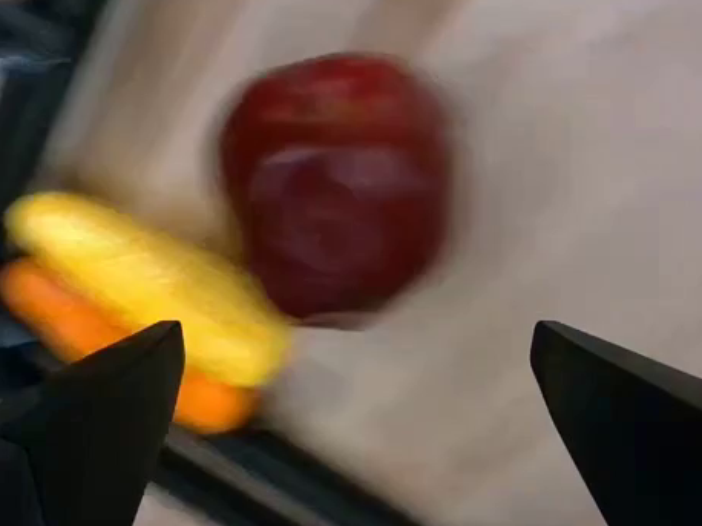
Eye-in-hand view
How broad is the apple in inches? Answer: approximately 2.5 inches
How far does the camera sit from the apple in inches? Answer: approximately 5.0 inches
